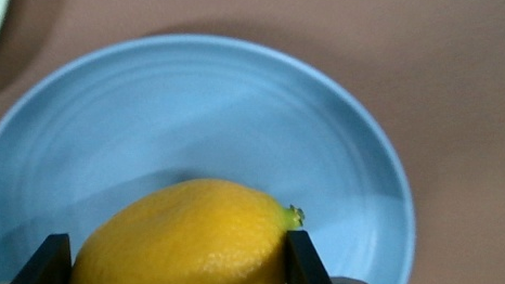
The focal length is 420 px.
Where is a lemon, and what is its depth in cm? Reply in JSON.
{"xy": [177, 268], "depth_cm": 12.6}
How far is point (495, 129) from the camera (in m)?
0.191
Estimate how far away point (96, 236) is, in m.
0.143
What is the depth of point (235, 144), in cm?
18.9
